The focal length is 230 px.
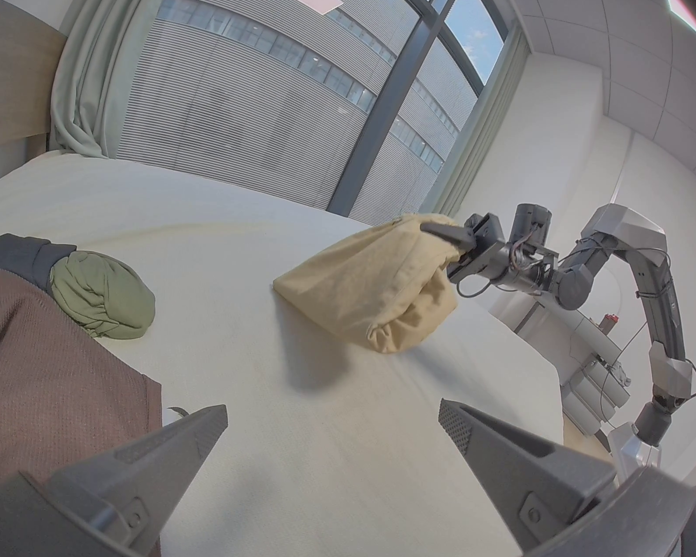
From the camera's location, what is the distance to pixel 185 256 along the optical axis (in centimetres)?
30.8

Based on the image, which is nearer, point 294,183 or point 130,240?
point 130,240

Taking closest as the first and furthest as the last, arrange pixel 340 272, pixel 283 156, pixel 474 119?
pixel 340 272
pixel 283 156
pixel 474 119

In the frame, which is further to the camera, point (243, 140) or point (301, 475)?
point (243, 140)

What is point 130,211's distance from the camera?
0.33 meters

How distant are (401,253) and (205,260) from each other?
0.980 feet

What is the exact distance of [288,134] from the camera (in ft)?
3.69

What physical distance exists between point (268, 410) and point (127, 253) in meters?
0.30

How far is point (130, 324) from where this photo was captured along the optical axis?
0.521 ft

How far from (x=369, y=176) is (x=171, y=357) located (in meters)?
1.54

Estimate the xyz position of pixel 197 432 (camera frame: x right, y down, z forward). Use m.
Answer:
(-0.055, 0.056, 0.062)

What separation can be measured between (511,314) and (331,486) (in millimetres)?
2517

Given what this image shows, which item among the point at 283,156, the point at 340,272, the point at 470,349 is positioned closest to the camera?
the point at 340,272

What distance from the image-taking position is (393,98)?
1216 mm

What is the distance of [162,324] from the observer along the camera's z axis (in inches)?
7.65

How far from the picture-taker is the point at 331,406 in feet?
0.72

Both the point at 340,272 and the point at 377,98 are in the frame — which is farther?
the point at 377,98

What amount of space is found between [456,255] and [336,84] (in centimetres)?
138.0

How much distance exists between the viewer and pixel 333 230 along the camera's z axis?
0.93m

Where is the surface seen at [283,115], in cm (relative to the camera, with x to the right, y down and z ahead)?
(-32.6, -87.9, 104.5)

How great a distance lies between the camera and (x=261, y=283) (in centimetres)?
34.8

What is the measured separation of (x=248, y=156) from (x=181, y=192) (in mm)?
646

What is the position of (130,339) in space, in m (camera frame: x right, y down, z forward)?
(-0.211, 0.057, 0.159)
